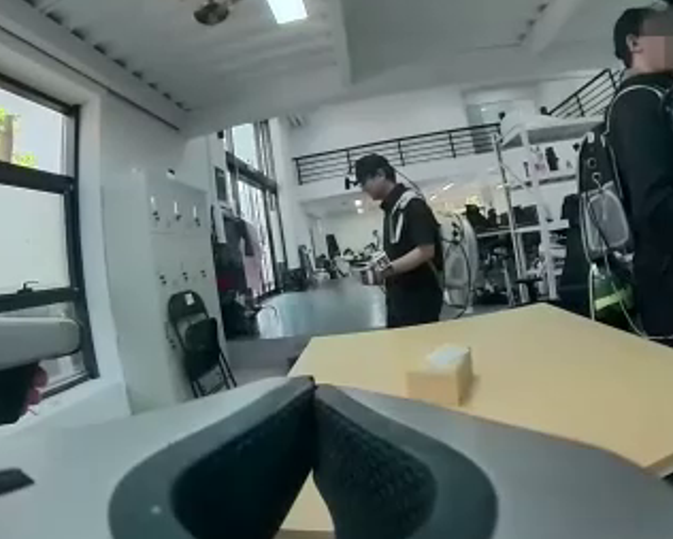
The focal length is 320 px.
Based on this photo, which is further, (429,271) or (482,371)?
(429,271)

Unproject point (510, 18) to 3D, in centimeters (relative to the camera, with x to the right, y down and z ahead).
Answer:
(154.1, -211.8, 210.2)

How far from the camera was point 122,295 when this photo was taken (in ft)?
6.48

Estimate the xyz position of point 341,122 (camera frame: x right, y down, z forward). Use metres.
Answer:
(0.103, -2.497, 5.122)

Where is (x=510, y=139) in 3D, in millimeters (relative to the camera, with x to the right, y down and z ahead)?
(1563, -1121, 2535)

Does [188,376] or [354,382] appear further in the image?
[188,376]

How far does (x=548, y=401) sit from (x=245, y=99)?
3.27m

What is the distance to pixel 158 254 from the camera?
1.99 meters

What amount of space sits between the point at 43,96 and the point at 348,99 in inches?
102.78

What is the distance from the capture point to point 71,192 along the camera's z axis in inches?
75.37

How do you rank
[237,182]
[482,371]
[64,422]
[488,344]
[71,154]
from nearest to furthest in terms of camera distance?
[482,371]
[488,344]
[64,422]
[71,154]
[237,182]

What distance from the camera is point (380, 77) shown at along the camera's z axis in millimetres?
2711

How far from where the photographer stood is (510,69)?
261.5cm

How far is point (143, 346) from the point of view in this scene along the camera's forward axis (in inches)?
78.05

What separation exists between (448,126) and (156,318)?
505.7 centimetres

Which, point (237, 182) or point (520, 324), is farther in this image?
point (237, 182)

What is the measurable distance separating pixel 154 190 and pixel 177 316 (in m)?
0.89

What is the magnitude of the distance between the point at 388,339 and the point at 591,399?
2.425 feet

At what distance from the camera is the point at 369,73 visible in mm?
2703

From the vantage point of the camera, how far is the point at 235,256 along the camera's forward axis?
3498 mm

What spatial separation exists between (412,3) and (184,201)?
2.33m

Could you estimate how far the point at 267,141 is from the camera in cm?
497.5

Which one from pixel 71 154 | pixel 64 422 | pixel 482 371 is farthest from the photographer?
pixel 71 154
